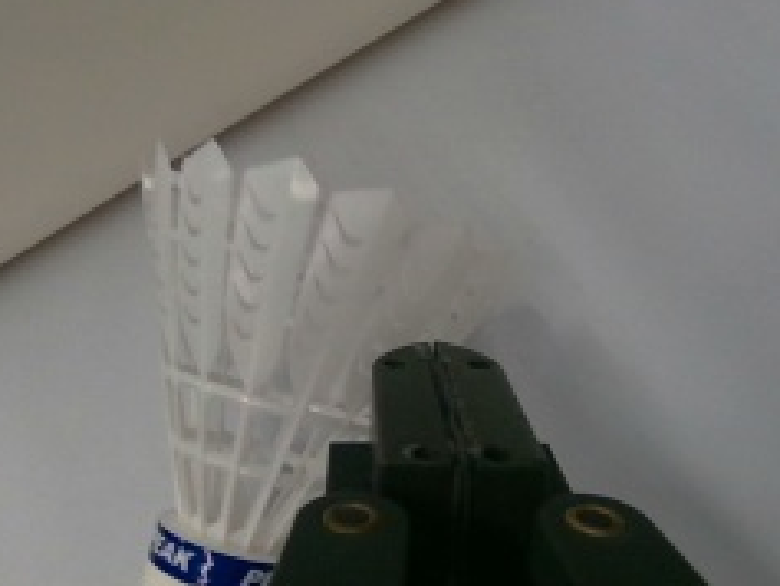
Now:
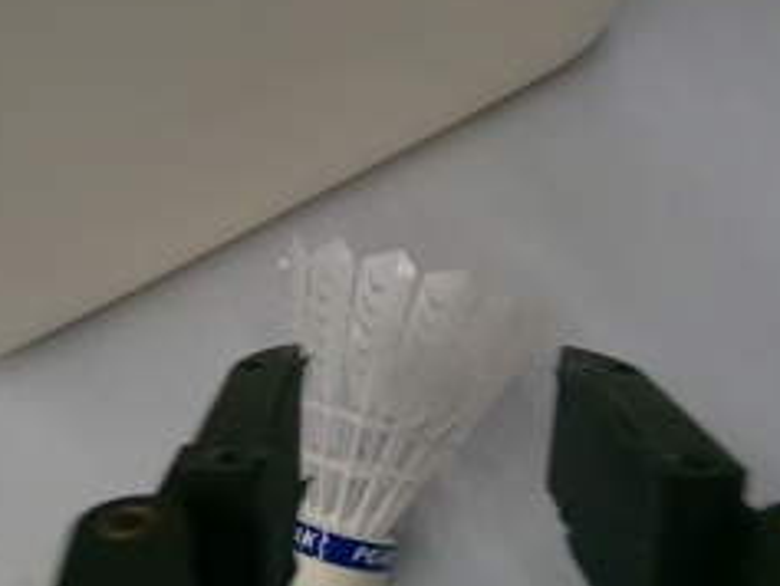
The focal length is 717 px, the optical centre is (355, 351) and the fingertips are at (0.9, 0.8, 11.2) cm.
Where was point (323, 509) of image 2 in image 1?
[204, 518]
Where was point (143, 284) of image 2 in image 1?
[37, 244]
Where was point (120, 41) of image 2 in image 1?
out of view
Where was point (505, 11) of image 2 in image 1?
out of view
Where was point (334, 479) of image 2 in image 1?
[216, 477]
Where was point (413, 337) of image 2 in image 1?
[316, 284]
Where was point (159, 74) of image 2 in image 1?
out of view
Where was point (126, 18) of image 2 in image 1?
out of view
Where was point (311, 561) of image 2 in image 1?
out of view
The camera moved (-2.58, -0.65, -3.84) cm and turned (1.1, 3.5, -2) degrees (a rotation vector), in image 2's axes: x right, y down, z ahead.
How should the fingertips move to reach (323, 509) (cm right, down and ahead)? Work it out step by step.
Same point in image 1: (204, 518)
Lens distortion: small
With the camera's turn undone = (204, 518) rotated by (-1.1, -3.5, 2) degrees = (151, 529)
Disparity in x = 151 − 323 = -172 px
Pixels from centre = 151 − 355 = -204 px
Depth = (focal length × move right − pixels from centre × move ahead) ÷ disparity = (717 × (-2.58) − (-204) × (-3.84)) ÷ (-172) = (-1849.86 − 783.36) ÷ (-172) = -2633.22 ÷ (-172) = 15.3 cm
Right of the camera = (x − centre x) × depth ÷ focal length = (323 − 355) × 15.3 ÷ 717 = -0.7 cm
Down from the camera = (y − centre y) × depth ÷ focal length = (509 − 351) × 15.3 ÷ 717 = 3.4 cm
Offset = (right, down, depth) − fingertips = (-0.7, 3.4, 15.3) − (0.9, 0.8, 11.2) = (-1.6, 2.6, 4.1) cm
Is that point where the fingertips would close? no
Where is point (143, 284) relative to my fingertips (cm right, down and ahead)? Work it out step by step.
Same point in image 1: (37, 244)
Lens distortion: small
With the camera's turn undone = (37, 244) rotated by (-1.1, -3.5, 2) degrees = (-12, 243)
Disparity in x = -12 − 143 = -155 px
Pixels from centre = -12 − 355 = -367 px
Depth = (focal length × move right − pixels from centre × move ahead) ÷ disparity = (717 × (-2.58) − (-367) × (-3.84)) ÷ (-155) = (-1849.86 − 1409.28) ÷ (-155) = -3259.14 ÷ (-155) = 21.0 cm
Right of the camera = (x − centre x) × depth ÷ focal length = (143 − 355) × 21.0 ÷ 717 = -6.2 cm
Down from the camera = (y − centre y) × depth ÷ focal length = (284 − 351) × 21.0 ÷ 717 = -2.0 cm
Offset = (right, down, depth) − fingertips = (-6.2, -2.0, 21.0) − (0.9, 0.8, 11.2) = (-7.1, -2.8, 9.8) cm
Is that point where the fingertips would close? no
